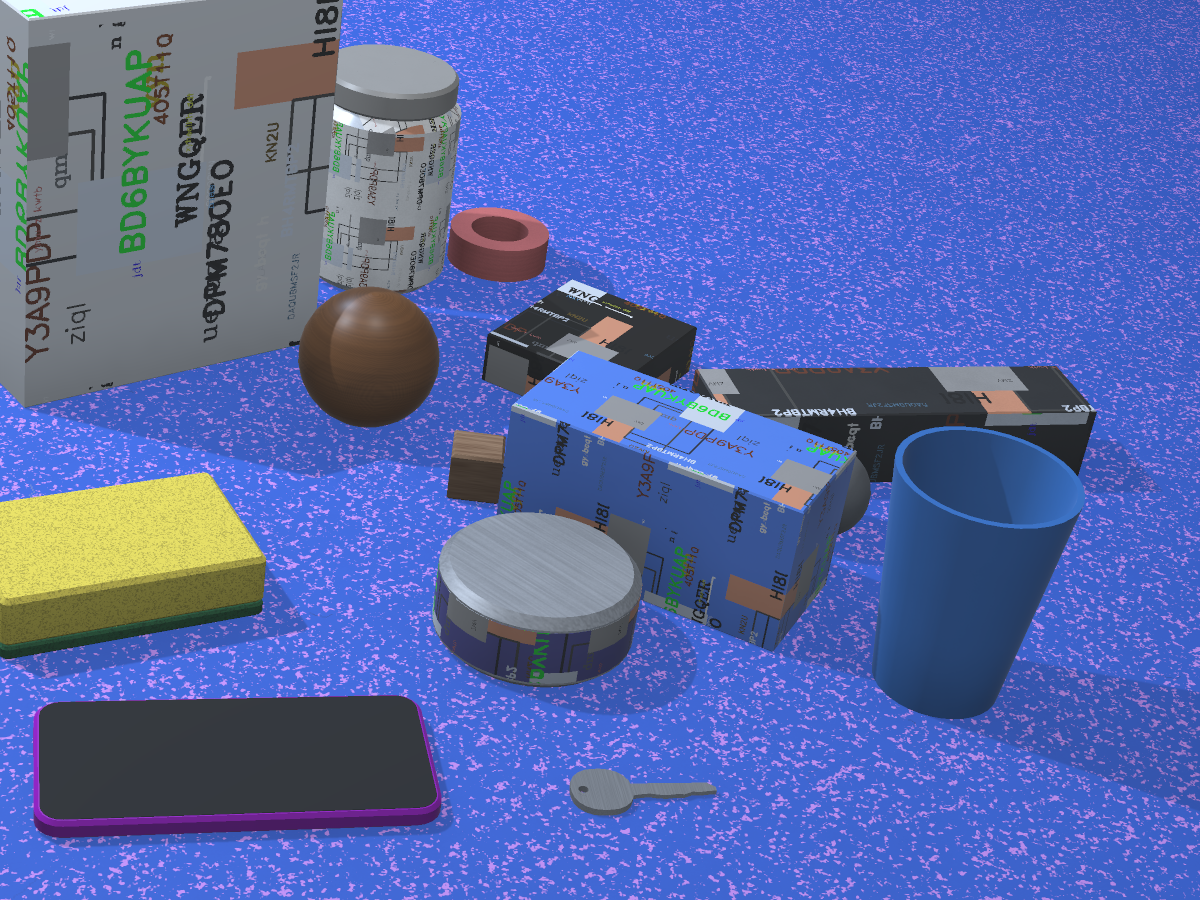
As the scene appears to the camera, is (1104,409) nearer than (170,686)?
No

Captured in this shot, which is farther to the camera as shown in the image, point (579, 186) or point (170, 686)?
point (579, 186)

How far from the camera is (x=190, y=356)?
3.514 ft

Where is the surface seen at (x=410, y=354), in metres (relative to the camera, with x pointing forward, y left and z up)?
(1.018, 0.088, 0.044)

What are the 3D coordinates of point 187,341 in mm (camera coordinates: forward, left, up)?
(1065, 200, 53)

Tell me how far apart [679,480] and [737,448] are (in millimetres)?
33

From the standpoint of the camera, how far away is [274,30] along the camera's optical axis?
3.312ft

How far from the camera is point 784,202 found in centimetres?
135.6

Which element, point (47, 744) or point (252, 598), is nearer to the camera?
point (47, 744)

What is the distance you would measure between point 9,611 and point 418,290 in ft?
1.27

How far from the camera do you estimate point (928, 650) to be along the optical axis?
898 millimetres

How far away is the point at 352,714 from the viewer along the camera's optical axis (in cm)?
85.0

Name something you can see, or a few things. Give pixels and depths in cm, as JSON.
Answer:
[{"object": "sponge", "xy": [123, 564], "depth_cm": 87.9}, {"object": "cup", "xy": [966, 564], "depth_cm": 86.8}]

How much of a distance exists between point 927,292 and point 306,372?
16.26 inches

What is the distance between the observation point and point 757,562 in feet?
3.03

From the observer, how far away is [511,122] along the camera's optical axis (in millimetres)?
1404

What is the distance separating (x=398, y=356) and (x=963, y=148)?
0.59 m

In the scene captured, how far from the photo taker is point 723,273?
4.121ft
